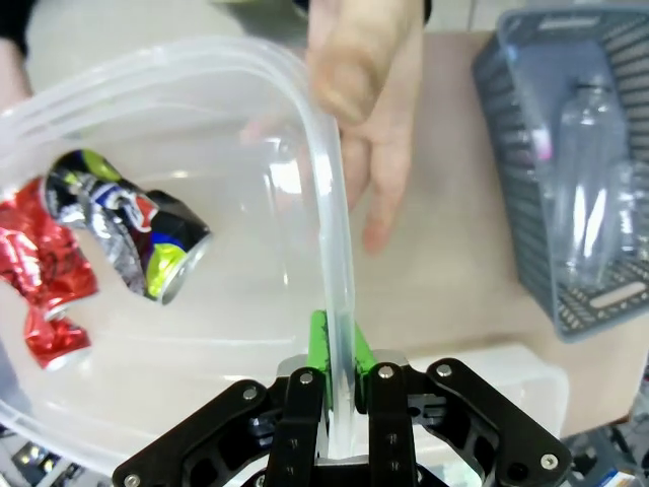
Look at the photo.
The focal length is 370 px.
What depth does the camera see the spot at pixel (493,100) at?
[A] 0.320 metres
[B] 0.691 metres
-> A
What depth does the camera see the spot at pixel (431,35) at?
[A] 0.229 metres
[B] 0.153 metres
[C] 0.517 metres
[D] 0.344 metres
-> D
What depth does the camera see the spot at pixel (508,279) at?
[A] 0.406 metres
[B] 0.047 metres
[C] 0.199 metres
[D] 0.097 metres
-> A
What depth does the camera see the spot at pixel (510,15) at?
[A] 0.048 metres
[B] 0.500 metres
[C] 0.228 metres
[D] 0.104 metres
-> C
